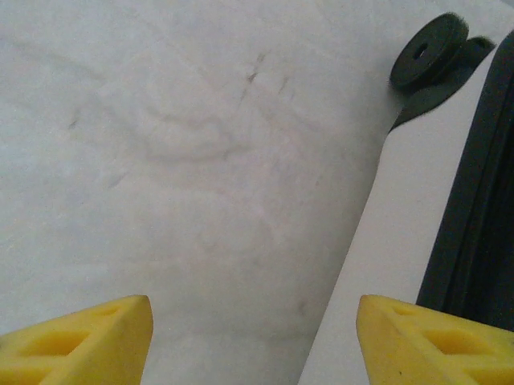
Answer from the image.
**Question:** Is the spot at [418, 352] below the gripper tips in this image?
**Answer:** Yes.

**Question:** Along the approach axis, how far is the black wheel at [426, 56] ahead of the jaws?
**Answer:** 17 cm from the fingertips.

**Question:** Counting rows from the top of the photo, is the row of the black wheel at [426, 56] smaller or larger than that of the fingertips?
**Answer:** The row number is smaller for the black wheel at [426, 56].

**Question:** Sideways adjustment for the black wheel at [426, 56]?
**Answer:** 12 cm to the right.

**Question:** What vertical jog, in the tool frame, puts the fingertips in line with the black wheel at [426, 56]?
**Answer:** Go 6 cm up.

